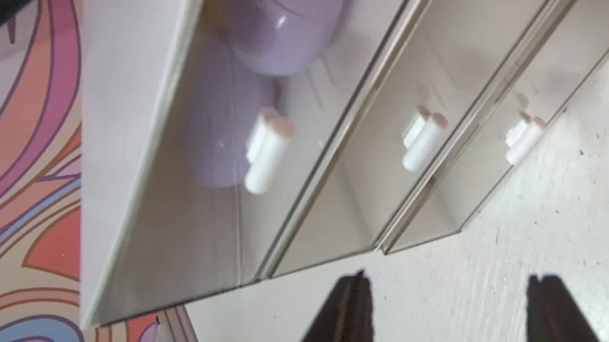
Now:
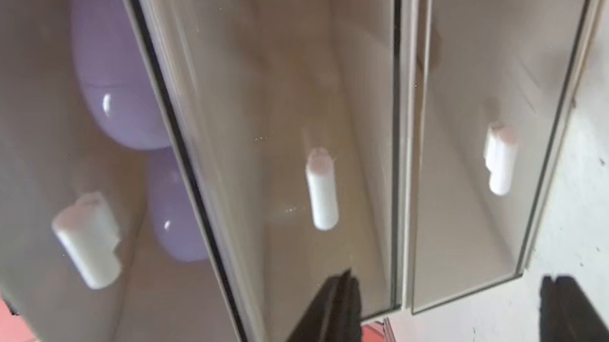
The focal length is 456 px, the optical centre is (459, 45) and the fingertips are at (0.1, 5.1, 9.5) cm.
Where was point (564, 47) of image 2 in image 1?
[575, 72]
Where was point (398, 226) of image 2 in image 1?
[419, 183]
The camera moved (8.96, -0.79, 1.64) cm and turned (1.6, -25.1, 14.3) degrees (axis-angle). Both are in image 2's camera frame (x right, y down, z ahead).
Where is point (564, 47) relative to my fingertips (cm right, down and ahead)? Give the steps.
Match in image 1: (575, 72)
Lens distortion: small
With the camera's turn undone = (575, 72) rotated by (-1.6, 25.1, -14.3) degrees = (837, 27)
Parallax in x = 837 - 564 = 273 px
Pixels from centre = 837 - 459 = 378 px
Depth = (focal length * move right - pixels from centre * move ahead) / parallax = (456 * 8.96 - 378 * 1.64) / 273 = (4085.76 - 619.92) / 273 = 3465.84 / 273 = 12.7 cm
Right of the camera = (x - centre x) * depth / focal length = (564 - 459) * 12.7 / 456 = 2.9 cm
Down from the camera = (y - centre y) * depth / focal length = (47 - 45) * 12.7 / 456 = 0.1 cm
Offset = (right, down, depth) - fingertips = (2.9, 0.1, 12.7) - (0.1, 5.1, 9.5) = (2.8, -5.0, 3.2) cm
Between the fingers? no
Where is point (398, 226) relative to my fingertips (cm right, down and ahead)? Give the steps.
Match in image 1: (419, 183)
Lens distortion: small
With the camera's turn undone = (419, 183) rotated by (-1.6, 25.1, -14.3) degrees = (666, 188)
Parallax in x = 666 - 398 = 268 px
Pixels from centre = 666 - 459 = 207 px
Depth = (focal length * move right - pixels from centre * move ahead) / parallax = (456 * 8.96 - 207 * 1.64) / 268 = (4085.76 - 339.48) / 268 = 3746.28 / 268 = 14.0 cm
Right of the camera ≈ -1.9 cm
Down from the camera ≈ 5.2 cm
Offset = (right, down, depth) - fingertips = (-1.9, 5.2, 14.0) - (0.1, 5.1, 9.5) = (-2.0, 0.1, 4.5) cm
Between the fingers? no
